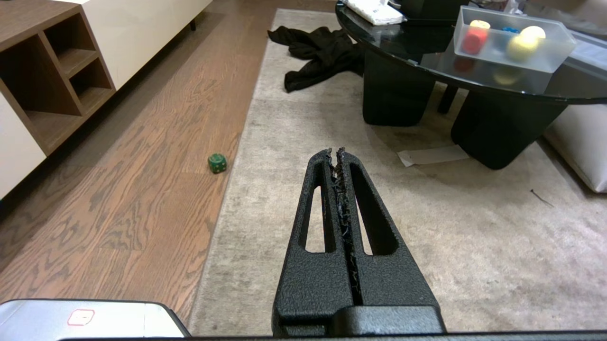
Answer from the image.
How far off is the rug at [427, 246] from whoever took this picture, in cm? 85.5 centimetres
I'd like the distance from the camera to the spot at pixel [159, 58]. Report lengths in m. 1.578 metres
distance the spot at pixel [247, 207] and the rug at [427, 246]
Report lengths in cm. 51.9 centimetres
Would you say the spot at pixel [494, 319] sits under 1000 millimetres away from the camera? yes
